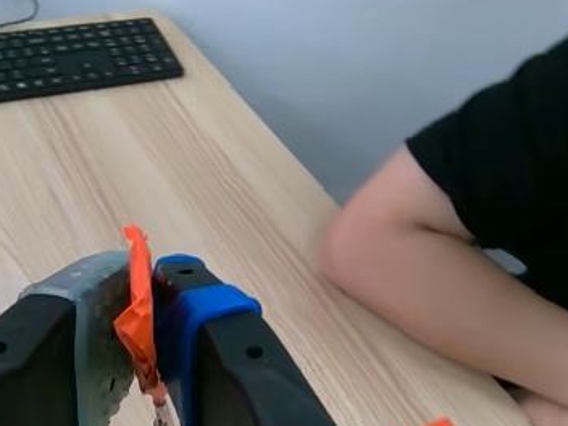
[request] How far does the camera sit from pixel (370, 2)?
[reply] 807 millimeters
[request] For my depth test, please say which of pixel (297, 37) and pixel (378, 262) is the farther object.
[reply] pixel (297, 37)
[request] Compare the depth of pixel (229, 418) and pixel (246, 20); which is closer to the camera?
[reply] pixel (229, 418)
[request] distance pixel (12, 417) and pixel (246, 20)
[reply] 818 millimeters
[request] Which is further off, pixel (565, 323) or pixel (12, 417)?
[reply] pixel (565, 323)
[request] What is the Euclidean distance between pixel (565, 323) and pixel (370, 2)?
[reply] 476 millimeters
